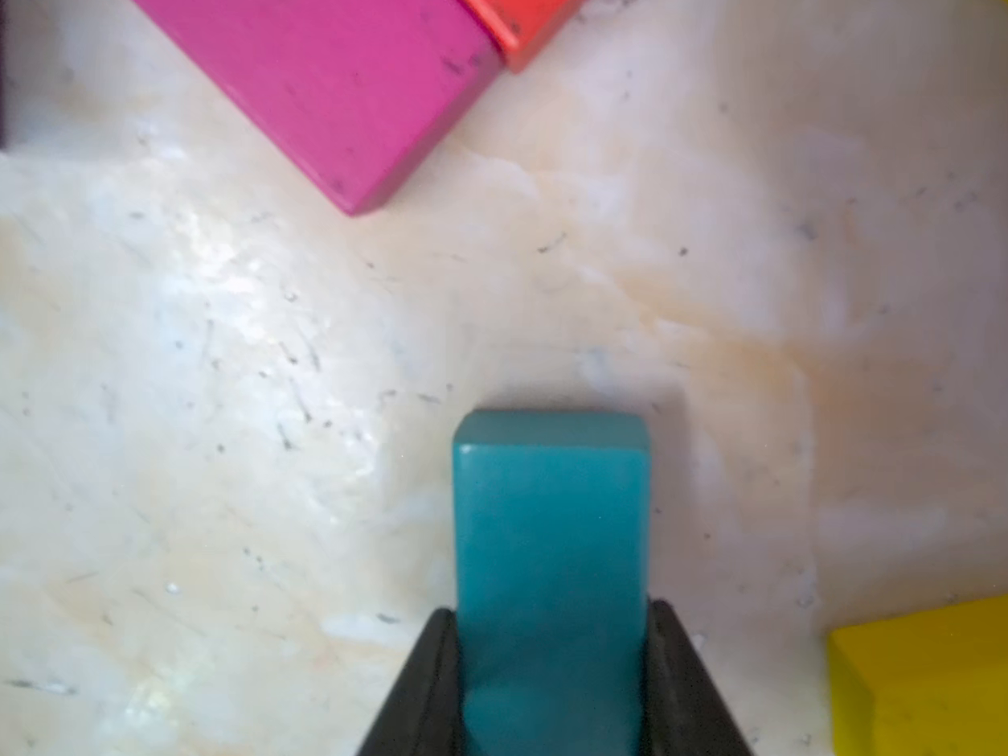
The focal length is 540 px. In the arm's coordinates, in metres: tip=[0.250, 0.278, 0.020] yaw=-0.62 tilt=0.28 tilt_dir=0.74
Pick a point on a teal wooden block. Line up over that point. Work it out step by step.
Teal wooden block: pixel (549, 532)
Going straight down, the gripper lands at: (546, 636)
Error right in the image ≈ 0.000 m
Error up in the image ≈ 0.023 m
Image right, in the arm's axes = (cos(yaw), sin(yaw)) = (cos(-0.62), sin(-0.62)) = (0.814, -0.581)
Image up, in the arm's axes = (-sin(yaw), cos(yaw)) = (0.581, 0.814)
Move = error right × image right + error up × image up = 0.000 × (0.814, -0.581) + 0.023 × (0.581, 0.814) = (0.013, 0.019) m
Goal = tip + move = (0.250, 0.278) + (0.013, 0.019) = (0.263, 0.297) m
Length of the move = √(0.013² + 0.019²) = 0.023 m
Lined up to begin with (within 0.02 m)? 0.023 ≥ 0.02, so no
